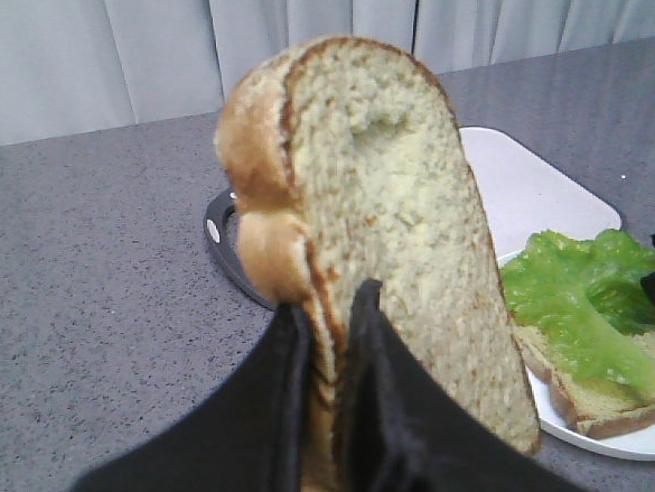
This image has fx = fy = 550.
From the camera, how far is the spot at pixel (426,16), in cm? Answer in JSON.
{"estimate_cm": 75.7}
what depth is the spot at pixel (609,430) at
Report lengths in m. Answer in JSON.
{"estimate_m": 0.313}
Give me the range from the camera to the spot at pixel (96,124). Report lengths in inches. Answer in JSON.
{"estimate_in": 27.1}
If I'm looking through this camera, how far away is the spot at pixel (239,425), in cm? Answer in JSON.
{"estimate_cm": 7.4}
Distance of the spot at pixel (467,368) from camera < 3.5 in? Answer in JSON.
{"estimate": false}
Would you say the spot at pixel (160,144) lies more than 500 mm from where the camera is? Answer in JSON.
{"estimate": true}
